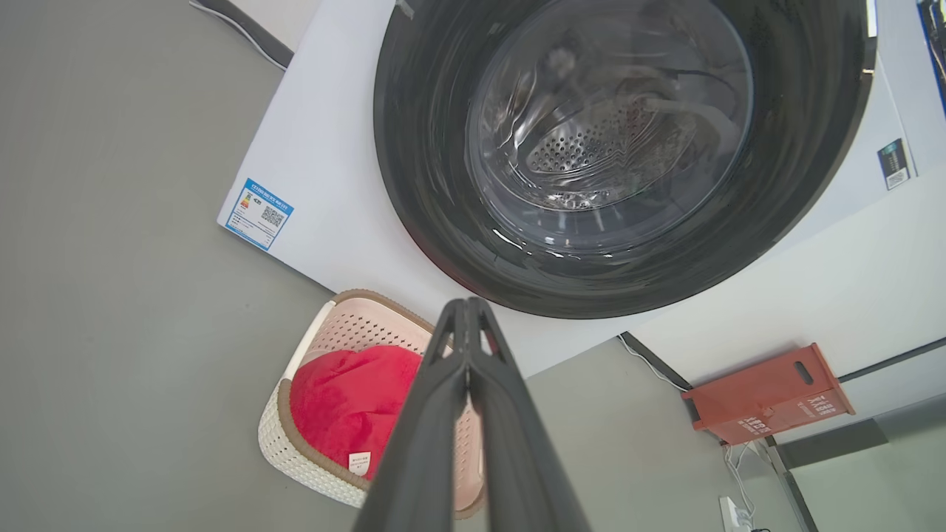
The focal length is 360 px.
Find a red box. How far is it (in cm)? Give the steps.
Pixel: (783, 394)
Edge pixels: (694, 428), (835, 378)
Size in the image = √((835 - 694)² + (428 - 378)²) = 150 px
True size ≈ 47.2 cm
Depth = focal length · true size / size in the image = 360 · 47.2 / 150 = 113.3 cm
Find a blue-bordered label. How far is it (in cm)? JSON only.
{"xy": [261, 211], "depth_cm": 49.5}
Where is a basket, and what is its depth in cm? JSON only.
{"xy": [359, 322], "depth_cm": 50.7}
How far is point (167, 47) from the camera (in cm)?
67.2
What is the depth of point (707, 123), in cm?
38.3
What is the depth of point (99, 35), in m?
0.585
